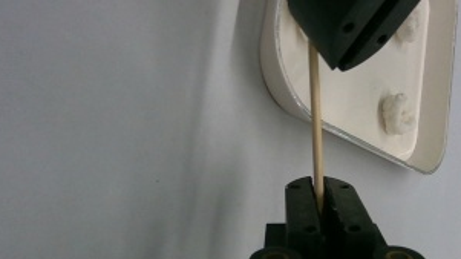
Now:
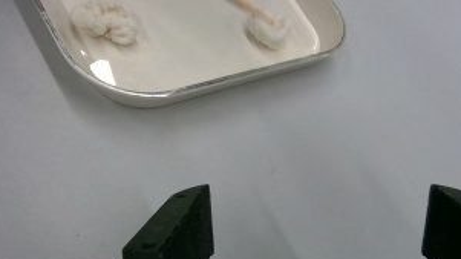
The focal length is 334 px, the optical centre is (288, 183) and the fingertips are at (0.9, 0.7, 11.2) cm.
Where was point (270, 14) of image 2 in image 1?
[407, 106]
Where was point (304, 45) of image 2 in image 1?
[404, 145]
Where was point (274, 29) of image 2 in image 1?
[402, 120]
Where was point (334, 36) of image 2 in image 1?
[429, 160]
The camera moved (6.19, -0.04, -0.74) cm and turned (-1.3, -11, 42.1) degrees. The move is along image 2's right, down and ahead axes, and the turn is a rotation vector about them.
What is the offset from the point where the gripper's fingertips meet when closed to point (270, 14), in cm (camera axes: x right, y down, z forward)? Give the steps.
Match in image 1: (407, 106)
Lens distortion: small
Corrected for the turn = (407, 106) rotated by (1.3, 11, -42.1) degrees = (385, 5)
Disparity in x = 385 - 270 = 115 px
Pixels from centre = 385 - 288 = 97 px
Depth = (focal length × move right - pixels from centre × move ahead) / disparity = (334 × 6.19 - 97 × (-0.74)) / 115 = (2067.46 - (-71.78)) / 115 = 2139.24 / 115 = 18.6 cm
Right of the camera = (x - centre x) × depth / focal length = (270 - 288) × 18.6 / 334 = -1.0 cm
Down from the camera = (y - centre y) × depth / focal length = (14 - 183) × 18.6 / 334 = -9.4 cm
From the fingertips = (right, down, depth) - fingertips = (-1.0, -9.4, 18.6) - (0.9, 0.7, 11.2) = (-1.9, -10.1, 7.4) cm
Between the fingers? no
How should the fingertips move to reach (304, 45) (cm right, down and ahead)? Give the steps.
Match in image 1: (404, 145)
Lens distortion: small
Corrected for the turn = (404, 145) rotated by (1.3, 11, -42.1) degrees = (412, 37)
Disparity in x = 412 - 304 = 108 px
Pixels from centre = 412 - 288 = 124 px
Depth = (focal length × move right - pixels from centre × move ahead) / disparity = (334 × 6.19 - 124 × (-0.74)) / 108 = (2067.46 - (-91.76)) / 108 = 2159.22 / 108 = 20.0 cm
Right of the camera = (x - centre x) × depth / focal length = (304 - 288) × 20.0 / 334 = 1.0 cm
Down from the camera = (y - centre y) × depth / focal length = (45 - 183) × 20.0 / 334 = -8.3 cm
From the fingertips = (right, down, depth) - fingertips = (1.0, -8.3, 20.0) - (0.9, 0.7, 11.2) = (0.1, -9.0, 8.8) cm
Between the fingers? no
